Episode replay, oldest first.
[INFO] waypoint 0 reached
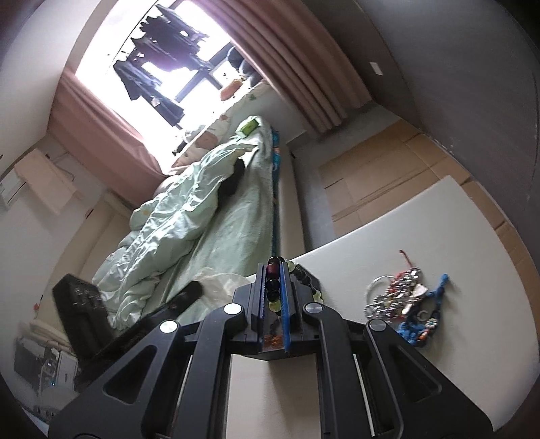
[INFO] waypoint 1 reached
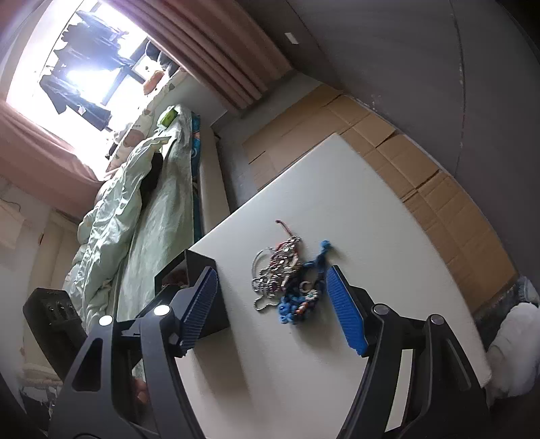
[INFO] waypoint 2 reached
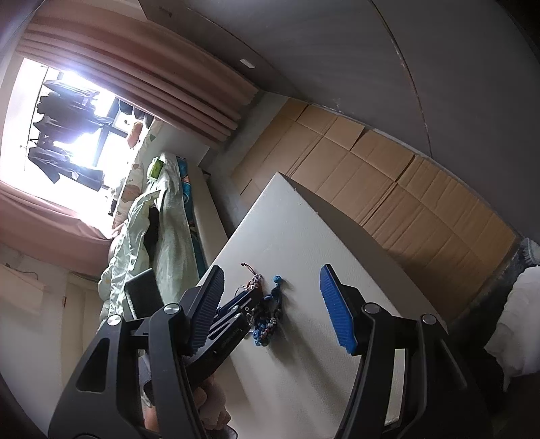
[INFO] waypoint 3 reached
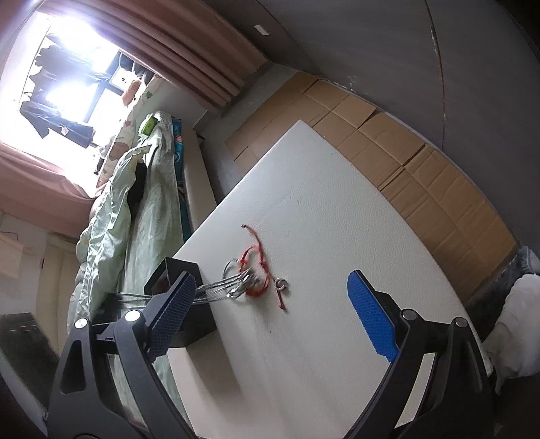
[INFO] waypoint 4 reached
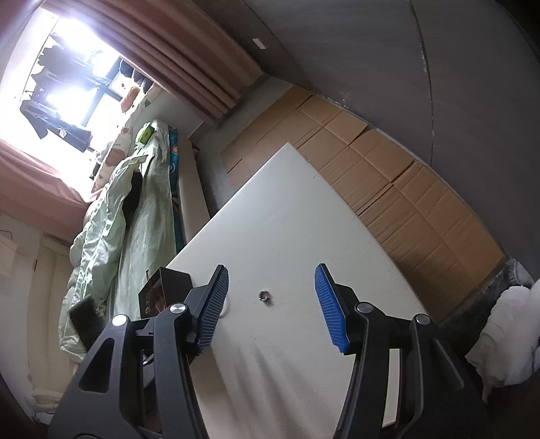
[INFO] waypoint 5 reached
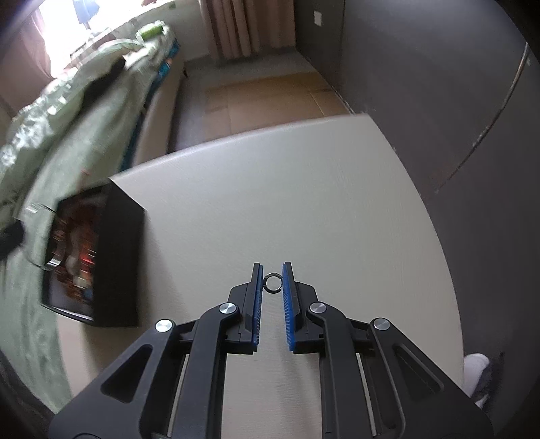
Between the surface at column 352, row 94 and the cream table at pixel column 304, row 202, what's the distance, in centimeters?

88.2 centimetres

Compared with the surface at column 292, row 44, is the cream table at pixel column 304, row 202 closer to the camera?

yep

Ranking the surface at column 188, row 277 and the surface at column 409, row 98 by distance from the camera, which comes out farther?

the surface at column 409, row 98

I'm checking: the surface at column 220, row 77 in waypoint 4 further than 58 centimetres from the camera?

yep

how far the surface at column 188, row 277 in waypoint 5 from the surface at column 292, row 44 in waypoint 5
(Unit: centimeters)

163.6 centimetres

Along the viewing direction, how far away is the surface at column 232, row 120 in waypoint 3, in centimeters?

136.1 centimetres

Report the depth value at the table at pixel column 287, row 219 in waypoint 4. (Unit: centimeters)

25.4 centimetres

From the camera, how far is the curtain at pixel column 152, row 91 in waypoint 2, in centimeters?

107.5 centimetres

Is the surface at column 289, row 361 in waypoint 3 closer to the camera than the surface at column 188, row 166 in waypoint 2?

yep

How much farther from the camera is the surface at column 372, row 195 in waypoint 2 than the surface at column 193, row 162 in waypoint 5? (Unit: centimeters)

45.6 centimetres

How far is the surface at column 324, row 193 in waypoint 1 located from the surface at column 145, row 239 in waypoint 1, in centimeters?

57.3 centimetres

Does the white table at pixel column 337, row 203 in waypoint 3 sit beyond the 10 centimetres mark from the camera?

yep

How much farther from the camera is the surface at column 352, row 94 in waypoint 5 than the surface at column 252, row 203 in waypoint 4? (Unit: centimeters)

47.1 centimetres

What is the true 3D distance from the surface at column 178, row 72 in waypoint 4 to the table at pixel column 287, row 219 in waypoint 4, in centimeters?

144.0 centimetres

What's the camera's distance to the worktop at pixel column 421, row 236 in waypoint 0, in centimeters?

22.9 centimetres

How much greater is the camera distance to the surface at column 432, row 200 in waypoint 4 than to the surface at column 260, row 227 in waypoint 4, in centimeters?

23.0 centimetres

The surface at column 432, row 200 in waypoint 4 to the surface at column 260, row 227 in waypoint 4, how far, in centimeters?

57.2 centimetres

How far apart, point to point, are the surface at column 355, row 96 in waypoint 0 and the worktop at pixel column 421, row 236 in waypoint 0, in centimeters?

148.8 centimetres

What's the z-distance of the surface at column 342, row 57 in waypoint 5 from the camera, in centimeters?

71.7 centimetres

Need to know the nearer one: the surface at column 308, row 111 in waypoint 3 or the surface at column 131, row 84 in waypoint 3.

the surface at column 308, row 111 in waypoint 3

